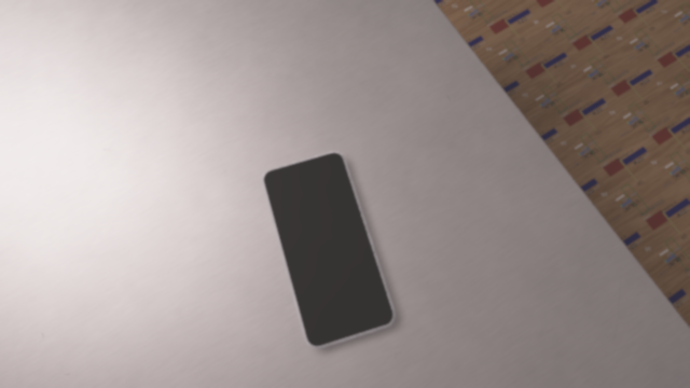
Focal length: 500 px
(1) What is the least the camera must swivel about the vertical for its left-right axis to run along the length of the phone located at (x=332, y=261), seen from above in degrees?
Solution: 73
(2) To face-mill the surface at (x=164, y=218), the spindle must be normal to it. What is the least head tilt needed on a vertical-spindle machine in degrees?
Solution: 0
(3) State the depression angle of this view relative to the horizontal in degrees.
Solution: 74
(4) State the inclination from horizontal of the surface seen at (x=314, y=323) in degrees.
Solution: 0
